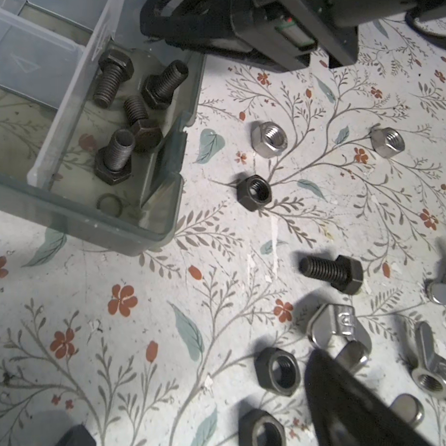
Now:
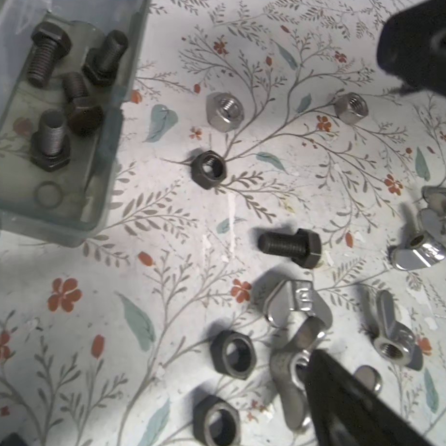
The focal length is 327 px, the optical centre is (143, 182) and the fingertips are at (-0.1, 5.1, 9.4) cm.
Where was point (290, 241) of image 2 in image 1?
[331, 266]
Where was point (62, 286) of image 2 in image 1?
[120, 292]
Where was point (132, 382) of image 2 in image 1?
[182, 389]
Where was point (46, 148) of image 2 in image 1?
[111, 164]
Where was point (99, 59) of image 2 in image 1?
[158, 85]
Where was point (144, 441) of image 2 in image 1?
out of view
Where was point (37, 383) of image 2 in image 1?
[97, 381]
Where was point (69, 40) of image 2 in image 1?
[132, 66]
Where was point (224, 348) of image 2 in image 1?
[270, 364]
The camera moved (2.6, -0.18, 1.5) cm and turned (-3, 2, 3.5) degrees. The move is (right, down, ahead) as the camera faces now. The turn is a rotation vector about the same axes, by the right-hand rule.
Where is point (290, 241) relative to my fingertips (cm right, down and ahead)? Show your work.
Match in image 1: (331, 266)
Lens distortion: small
Without the rotation = (331, 266) rotated by (3, -2, -3.5) degrees = (318, 236)
Shift in x = 318 − 290 = 28 px
Pixels from centre = 318 − 143 = 175 px
Depth = (focal length × move right − pixels from centre × move ahead) ÷ shift = (327 × 2.6 − 175 × 1.5) ÷ 28 = (850.2 − 262.5) ÷ 28 = 587.7 ÷ 28 = 21.0 cm
Right of the camera ≈ 9.5 cm
Down from the camera ≈ 3.5 cm
Offset = (right, down, depth) − fingertips = (9.5, 3.5, 21.0) − (-0.1, 5.1, 9.4) = (9.6, -1.6, 11.6) cm
If I closed now, would that point be between the fingertips? no
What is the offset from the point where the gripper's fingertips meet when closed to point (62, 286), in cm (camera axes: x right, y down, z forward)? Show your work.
Match in image 1: (120, 292)
Lens distortion: small
Without the rotation = (120, 292) rotated by (3, -2, -3.5) degrees = (115, 275)
Shift in x = 115 − 62 = 53 px
Pixels from centre = 115 − 143 = -28 px
Depth = (focal length × move right − pixels from centre × move ahead) ÷ shift = (327 × 2.6 − (-28) × 1.5) ÷ 53 = (850.2 − (-42)) ÷ 53 = 892.2 ÷ 53 = 16.8 cm
Right of the camera ≈ -4.1 cm
Down from the camera ≈ 5.0 cm
Offset = (right, down, depth) − fingertips = (-4.1, 5.0, 16.8) − (-0.1, 5.1, 9.4) = (-4.0, -0.1, 7.4) cm
If I closed now, would that point be between the fingertips? no
